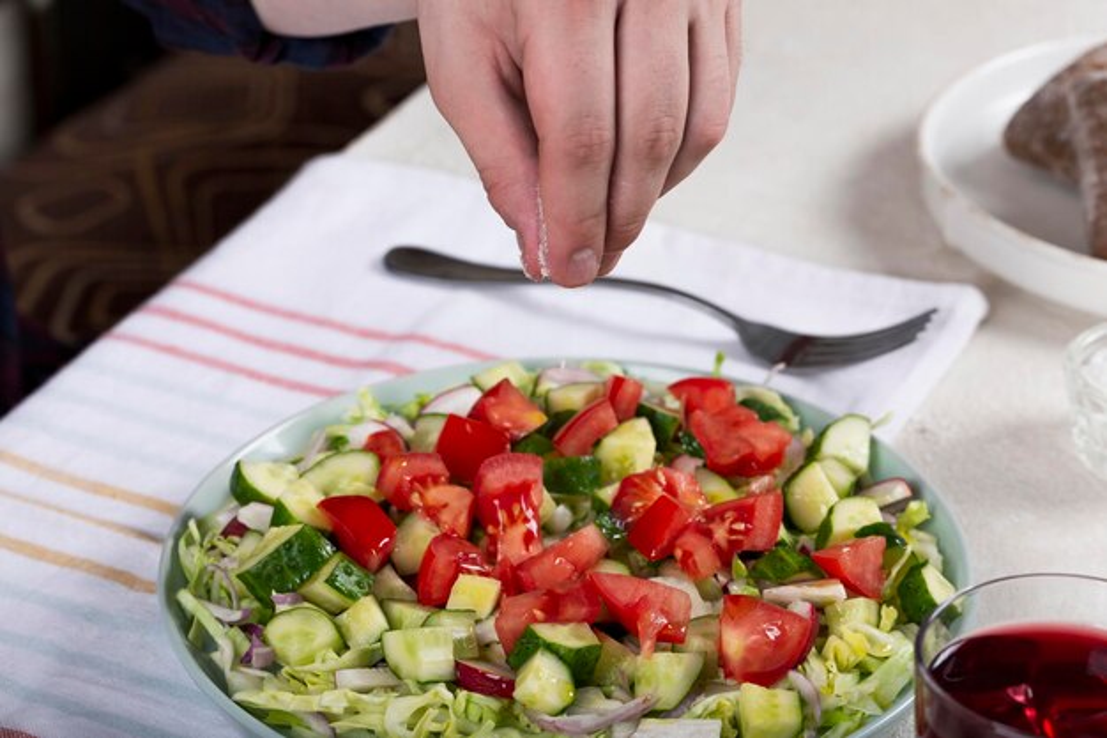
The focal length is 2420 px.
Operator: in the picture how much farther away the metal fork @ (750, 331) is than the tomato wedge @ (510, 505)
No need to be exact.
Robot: 19 cm
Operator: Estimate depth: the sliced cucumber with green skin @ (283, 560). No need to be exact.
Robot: 70 cm
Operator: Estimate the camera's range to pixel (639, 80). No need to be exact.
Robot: 62 cm
